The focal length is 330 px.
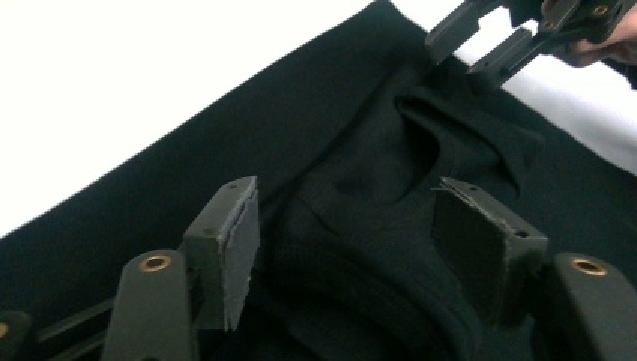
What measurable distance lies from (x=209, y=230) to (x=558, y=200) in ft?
0.885

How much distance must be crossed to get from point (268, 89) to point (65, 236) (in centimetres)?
13.6

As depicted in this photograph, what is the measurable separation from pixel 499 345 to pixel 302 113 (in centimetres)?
17.2

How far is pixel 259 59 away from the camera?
0.233 m

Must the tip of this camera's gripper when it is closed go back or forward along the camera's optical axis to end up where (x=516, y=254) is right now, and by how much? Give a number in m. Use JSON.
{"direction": "back", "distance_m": 0.042}

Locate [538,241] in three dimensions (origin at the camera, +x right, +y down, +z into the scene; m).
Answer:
(0.048, 0.013, 0.071)

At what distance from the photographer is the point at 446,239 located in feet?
0.320

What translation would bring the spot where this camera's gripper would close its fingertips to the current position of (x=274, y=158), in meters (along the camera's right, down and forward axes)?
(-0.035, -0.020, 0.074)

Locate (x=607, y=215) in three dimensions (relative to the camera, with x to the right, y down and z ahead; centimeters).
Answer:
(22.8, 2.8, 25.5)

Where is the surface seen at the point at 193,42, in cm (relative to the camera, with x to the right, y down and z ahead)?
(-8.6, -9.4, 22.2)

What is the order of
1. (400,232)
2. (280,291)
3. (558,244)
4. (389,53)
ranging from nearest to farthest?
(280,291) → (400,232) → (558,244) → (389,53)

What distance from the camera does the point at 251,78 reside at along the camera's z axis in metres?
0.216

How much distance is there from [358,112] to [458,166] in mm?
78

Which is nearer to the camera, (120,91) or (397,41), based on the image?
(120,91)

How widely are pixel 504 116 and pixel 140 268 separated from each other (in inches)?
12.25

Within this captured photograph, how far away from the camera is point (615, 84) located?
1.373ft

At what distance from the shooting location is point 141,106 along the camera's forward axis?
182 mm

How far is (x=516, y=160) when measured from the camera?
23.9 cm

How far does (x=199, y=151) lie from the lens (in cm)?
17.4

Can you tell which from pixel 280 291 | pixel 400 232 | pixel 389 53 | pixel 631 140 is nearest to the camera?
pixel 280 291

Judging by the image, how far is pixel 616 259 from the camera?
0.230m

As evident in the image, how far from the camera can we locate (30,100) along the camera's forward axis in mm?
164

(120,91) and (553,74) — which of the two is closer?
(120,91)

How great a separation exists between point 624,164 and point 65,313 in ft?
1.447

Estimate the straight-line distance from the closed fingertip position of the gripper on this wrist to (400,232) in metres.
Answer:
0.072

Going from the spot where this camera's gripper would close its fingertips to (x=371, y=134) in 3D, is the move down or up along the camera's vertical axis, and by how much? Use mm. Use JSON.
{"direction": "up", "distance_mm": 39}

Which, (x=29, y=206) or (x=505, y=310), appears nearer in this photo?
(x=505, y=310)
